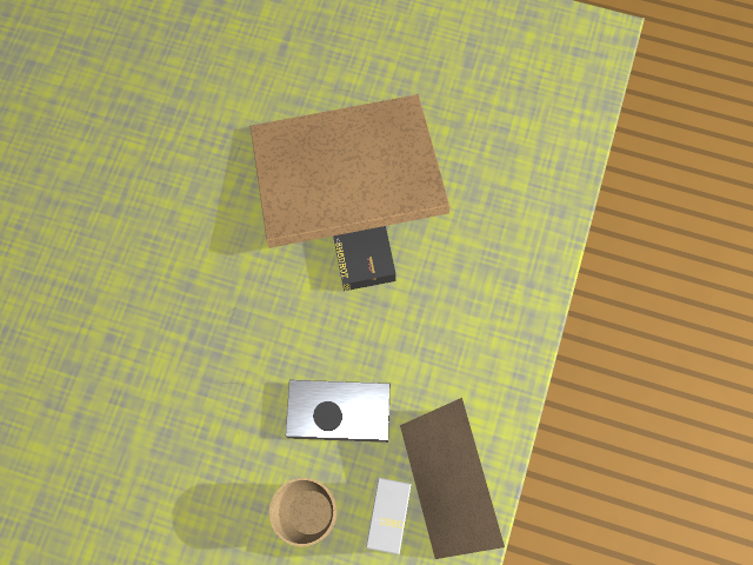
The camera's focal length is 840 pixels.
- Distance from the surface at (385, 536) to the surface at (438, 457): 7.5 cm
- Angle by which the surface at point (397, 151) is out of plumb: 76 degrees
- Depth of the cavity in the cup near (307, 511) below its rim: 5.8 cm
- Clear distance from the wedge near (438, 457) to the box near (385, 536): 0.5 cm
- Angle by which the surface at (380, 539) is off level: 0 degrees
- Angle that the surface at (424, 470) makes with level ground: 60 degrees
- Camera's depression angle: 74 degrees
